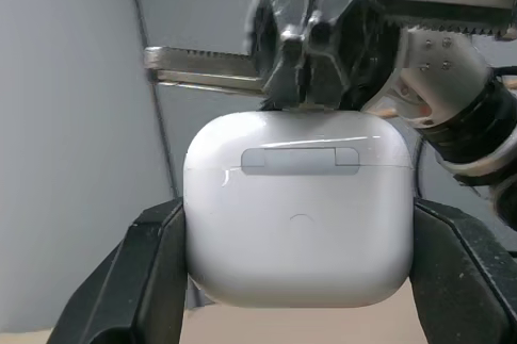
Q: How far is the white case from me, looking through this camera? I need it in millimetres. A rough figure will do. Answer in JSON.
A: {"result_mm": 92}
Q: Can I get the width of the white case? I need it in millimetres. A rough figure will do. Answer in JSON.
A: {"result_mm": 50}
